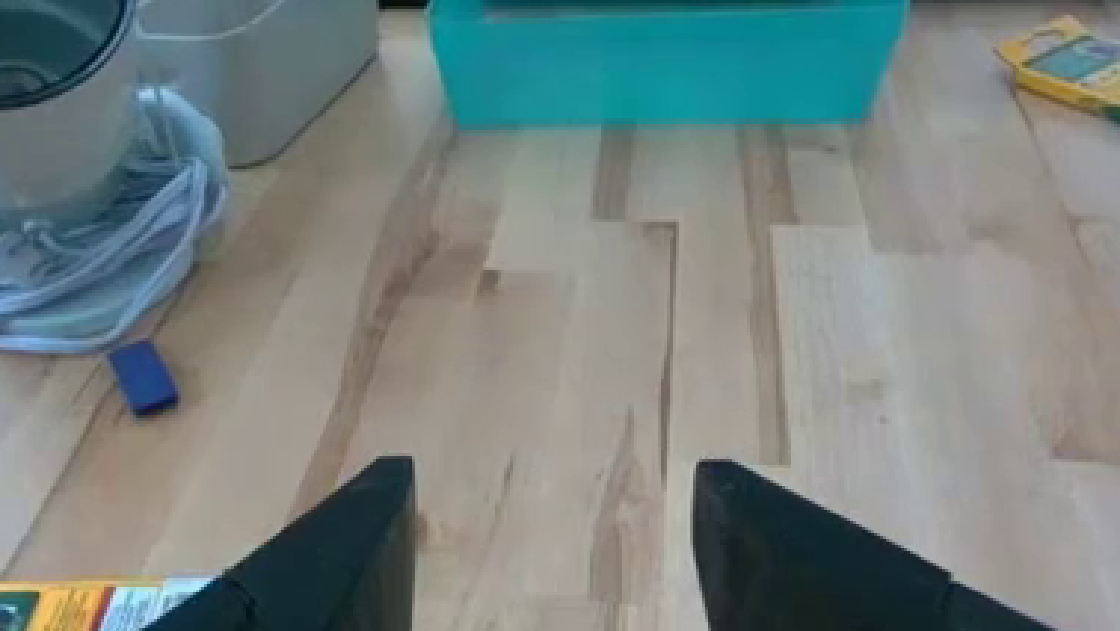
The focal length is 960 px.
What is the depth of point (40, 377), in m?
0.412
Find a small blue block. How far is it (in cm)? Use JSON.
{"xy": [140, 368], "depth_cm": 40.2}
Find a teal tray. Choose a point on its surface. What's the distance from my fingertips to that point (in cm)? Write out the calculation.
Where the fingertips would meet: at (557, 496), depth ≈ 11.0 cm
Teal tray: at (653, 39), depth ≈ 51.4 cm
Forward = object depth - fingertip depth = 51.4 - 11.0 = 40.4 cm
Right of the fingertips ≈ 8.9 cm
Down from the fingertips ≈ -17.4 cm
Distance = √(forward² + right² + down²) = √(40.4² + 8.9² + (-17.4)²) = 44.9 cm
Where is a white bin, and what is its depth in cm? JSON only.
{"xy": [259, 28], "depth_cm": 52.0}
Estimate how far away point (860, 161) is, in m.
0.507
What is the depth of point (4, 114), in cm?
35.7
